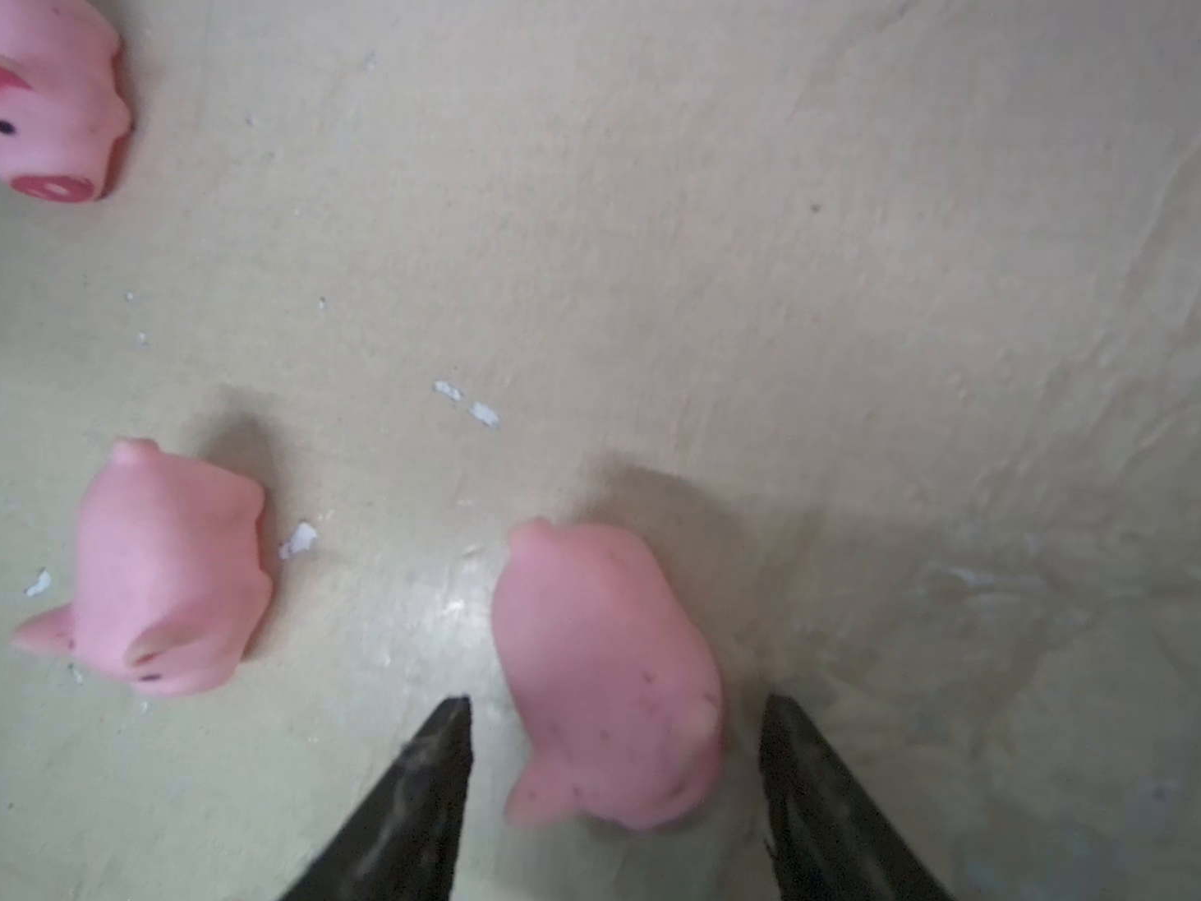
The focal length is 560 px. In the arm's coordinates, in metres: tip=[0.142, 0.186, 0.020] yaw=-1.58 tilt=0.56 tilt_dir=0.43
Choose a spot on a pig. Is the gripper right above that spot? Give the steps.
Pig: at (606, 617)
Spot straight below the gripper: (610, 737)
Offset right in the picture ≈ 0.003 m
Offset up in the picture ≈ 0.022 m
Picture right, in the arm's axes = (cos(yaw), sin(yaw)) = (cos(-1.58), sin(-1.58)) = (-0.009, -1.000)
Picture up, in the arm's axes = (-sin(yaw), cos(yaw)) = (1.000, -0.009)
Move = offset right × picture right + offset up × picture up = 0.003 × (-0.009, -1.000) + 0.022 × (1.000, -0.009) = (0.022, -0.003) m
Goal = tip + move = (0.142, 0.186) + (0.022, -0.003) = (0.164, 0.183) m
Distance to move = √(0.022² + (-0.003)²) = 0.022 m
Lined up (within 0.02 m)? 0.022 ≥ 0.02, so no
